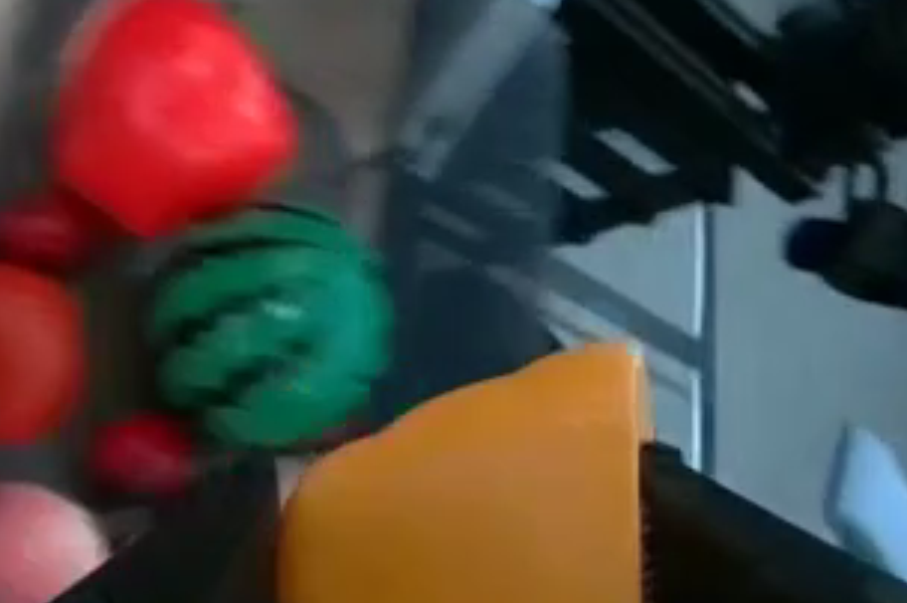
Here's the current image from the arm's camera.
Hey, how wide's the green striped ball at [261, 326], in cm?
6.0 centimeters.

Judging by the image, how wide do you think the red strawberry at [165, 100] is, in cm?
5.6 centimeters.

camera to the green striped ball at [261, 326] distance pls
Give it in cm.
22.5 centimeters.

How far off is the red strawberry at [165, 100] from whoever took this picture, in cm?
21.5 centimeters.

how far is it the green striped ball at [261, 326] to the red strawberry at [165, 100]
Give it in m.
0.055 meters.

